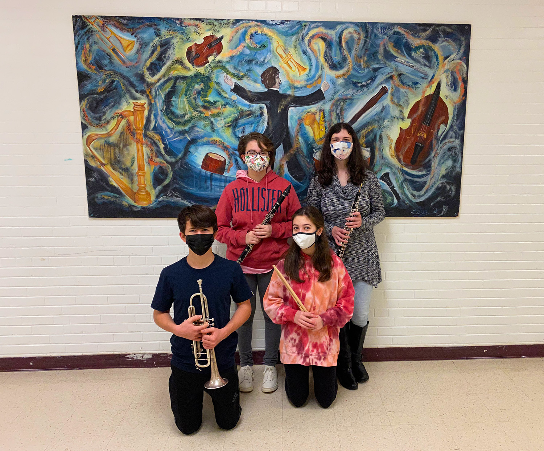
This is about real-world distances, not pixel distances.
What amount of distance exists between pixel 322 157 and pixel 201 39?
3.50ft

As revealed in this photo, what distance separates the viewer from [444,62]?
2539 mm

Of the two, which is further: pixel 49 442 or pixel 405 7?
pixel 405 7

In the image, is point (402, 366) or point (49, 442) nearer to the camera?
point (49, 442)

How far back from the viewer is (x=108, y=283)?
269cm

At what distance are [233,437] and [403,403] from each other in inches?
39.9

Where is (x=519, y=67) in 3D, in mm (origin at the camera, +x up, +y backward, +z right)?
(1040, -2562, 1627)

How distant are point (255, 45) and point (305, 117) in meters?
0.55

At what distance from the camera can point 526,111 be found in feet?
8.56

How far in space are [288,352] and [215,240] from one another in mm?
882

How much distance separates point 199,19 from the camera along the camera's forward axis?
2.44 m

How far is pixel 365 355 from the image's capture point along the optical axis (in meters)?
2.80

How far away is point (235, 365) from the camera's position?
212 centimetres

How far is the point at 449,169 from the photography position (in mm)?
2650

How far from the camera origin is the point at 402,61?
2.53 meters

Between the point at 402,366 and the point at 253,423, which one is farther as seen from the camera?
the point at 402,366

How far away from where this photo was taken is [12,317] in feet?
8.79

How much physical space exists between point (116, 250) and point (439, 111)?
2.36m

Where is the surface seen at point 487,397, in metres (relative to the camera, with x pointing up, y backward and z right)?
(-1.03, -2.35, 1.30)

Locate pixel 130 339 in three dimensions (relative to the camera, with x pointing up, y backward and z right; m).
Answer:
(-0.80, -2.74, -1.00)

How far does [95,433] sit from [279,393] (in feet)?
3.43
